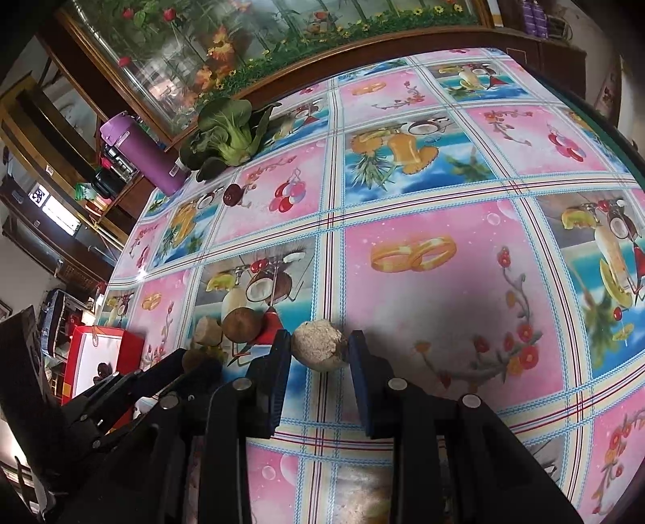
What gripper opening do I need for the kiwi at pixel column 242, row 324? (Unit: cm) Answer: roughly 2.3cm
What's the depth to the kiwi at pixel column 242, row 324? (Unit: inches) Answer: Looks like 5.8in.
